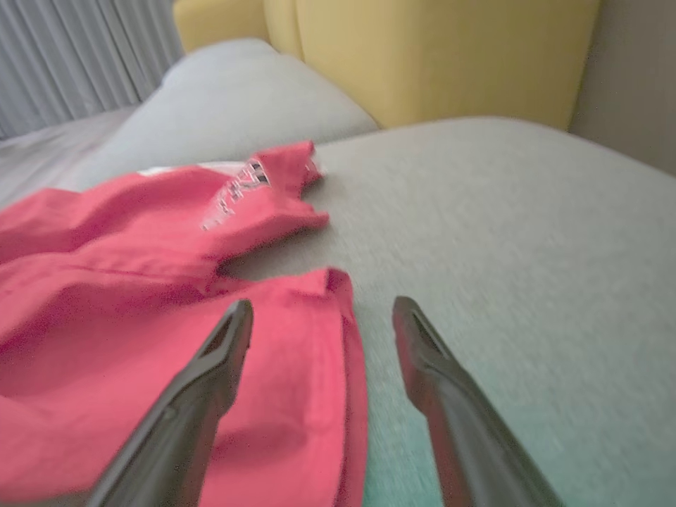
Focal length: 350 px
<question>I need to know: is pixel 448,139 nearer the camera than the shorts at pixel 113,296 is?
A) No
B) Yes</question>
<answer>A)</answer>
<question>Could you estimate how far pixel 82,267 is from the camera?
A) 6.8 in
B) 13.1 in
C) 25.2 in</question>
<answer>A)</answer>
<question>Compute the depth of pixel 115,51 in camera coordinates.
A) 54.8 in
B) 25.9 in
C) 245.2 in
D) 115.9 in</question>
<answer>D)</answer>
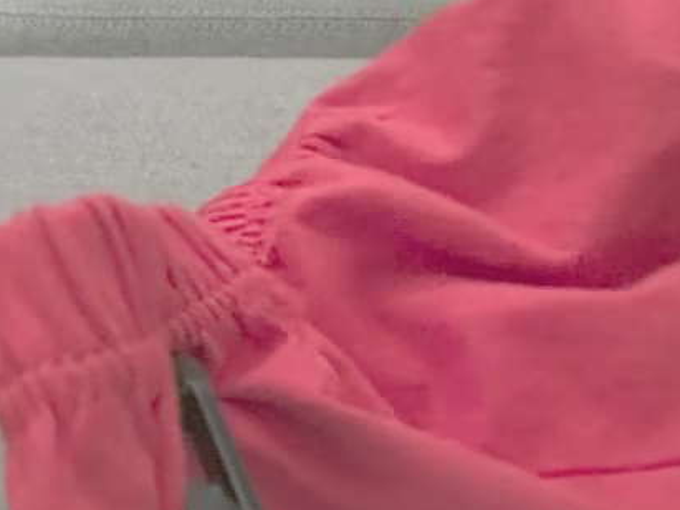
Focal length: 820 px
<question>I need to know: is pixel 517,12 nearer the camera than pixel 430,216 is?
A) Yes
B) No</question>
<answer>B)</answer>
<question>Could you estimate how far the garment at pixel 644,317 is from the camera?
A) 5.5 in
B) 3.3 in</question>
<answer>A)</answer>
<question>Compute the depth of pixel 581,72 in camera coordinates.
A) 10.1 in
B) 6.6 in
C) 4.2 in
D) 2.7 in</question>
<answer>B)</answer>
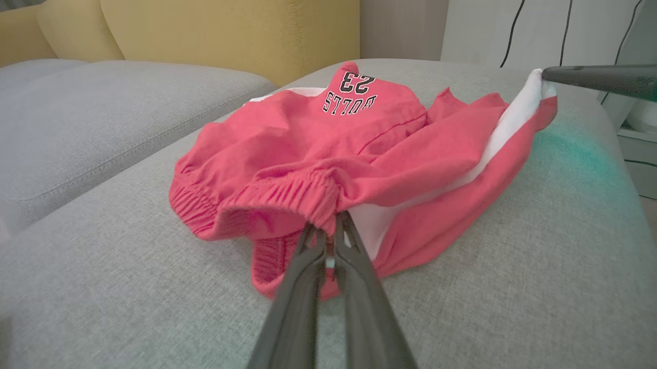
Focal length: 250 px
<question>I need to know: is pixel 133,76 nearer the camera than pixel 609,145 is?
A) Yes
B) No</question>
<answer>B)</answer>
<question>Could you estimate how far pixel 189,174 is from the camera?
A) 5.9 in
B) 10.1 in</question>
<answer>A)</answer>
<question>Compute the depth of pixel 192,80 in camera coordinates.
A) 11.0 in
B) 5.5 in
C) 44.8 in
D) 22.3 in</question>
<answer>D)</answer>
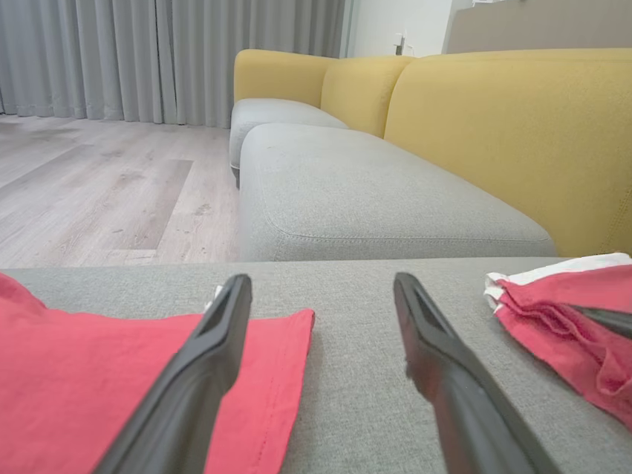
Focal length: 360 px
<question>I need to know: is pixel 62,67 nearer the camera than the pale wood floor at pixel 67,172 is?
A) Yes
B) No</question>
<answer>B)</answer>
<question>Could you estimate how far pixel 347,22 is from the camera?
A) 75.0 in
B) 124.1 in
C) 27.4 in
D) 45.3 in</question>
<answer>B)</answer>
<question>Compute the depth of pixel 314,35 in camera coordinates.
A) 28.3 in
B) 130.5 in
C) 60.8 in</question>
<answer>B)</answer>
